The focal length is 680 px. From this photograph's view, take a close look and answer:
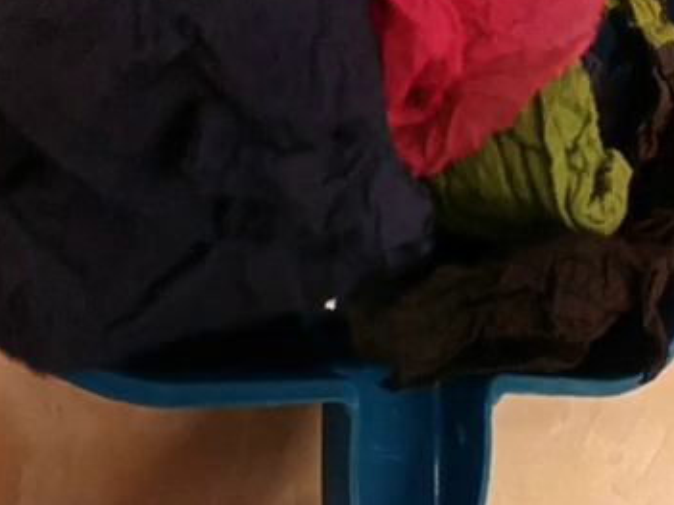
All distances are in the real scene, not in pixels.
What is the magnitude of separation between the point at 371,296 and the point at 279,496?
4.3 centimetres

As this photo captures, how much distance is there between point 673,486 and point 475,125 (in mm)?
117

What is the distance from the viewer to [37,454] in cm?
8.7

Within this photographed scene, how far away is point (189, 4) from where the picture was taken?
0.06 meters

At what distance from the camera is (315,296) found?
7.2 centimetres

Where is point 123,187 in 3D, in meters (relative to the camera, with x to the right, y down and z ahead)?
(-0.020, -0.006, 0.062)

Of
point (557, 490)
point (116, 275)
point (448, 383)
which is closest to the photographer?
point (116, 275)

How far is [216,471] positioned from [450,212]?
0.05 metres

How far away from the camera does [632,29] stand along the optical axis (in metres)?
0.09

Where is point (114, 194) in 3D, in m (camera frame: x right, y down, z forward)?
(-0.021, -0.006, 0.062)

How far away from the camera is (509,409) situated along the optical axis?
11.8 centimetres

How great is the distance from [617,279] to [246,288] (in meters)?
0.05

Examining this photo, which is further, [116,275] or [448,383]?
[448,383]

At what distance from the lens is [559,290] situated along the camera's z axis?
0.258 feet

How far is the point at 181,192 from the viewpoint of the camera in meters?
0.07

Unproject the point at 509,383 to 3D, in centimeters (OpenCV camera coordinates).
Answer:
(2.2, 1.7, 8.5)

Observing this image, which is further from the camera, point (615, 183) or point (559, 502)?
point (559, 502)

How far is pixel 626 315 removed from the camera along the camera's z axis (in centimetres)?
9.1

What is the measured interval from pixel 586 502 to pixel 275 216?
0.333 ft

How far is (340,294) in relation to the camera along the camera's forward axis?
7.5cm

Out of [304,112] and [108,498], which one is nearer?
[304,112]

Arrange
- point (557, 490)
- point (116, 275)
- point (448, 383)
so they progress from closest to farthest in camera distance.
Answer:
1. point (116, 275)
2. point (448, 383)
3. point (557, 490)

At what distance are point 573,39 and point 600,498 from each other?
102 mm
